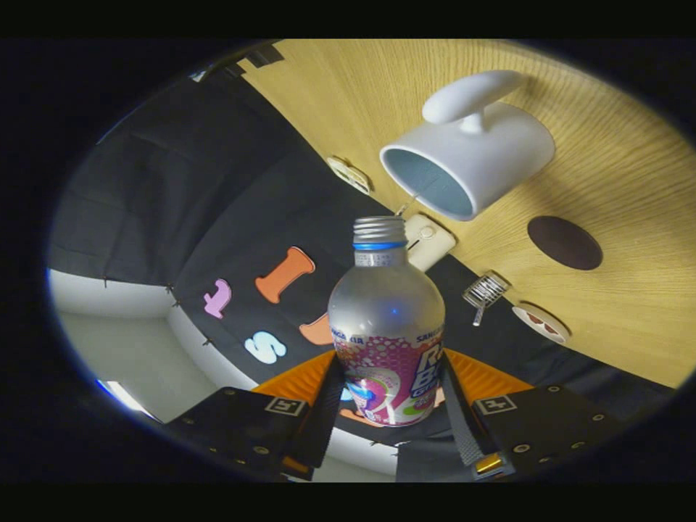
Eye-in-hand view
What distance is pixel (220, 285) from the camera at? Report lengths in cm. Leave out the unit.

83.3

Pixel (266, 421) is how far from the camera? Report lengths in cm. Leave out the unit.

6.2

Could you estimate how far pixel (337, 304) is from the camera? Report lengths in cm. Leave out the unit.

11.1

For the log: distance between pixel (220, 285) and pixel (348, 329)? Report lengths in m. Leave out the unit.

0.888

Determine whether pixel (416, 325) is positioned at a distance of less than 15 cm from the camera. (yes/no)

yes

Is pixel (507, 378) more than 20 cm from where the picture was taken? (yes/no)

no

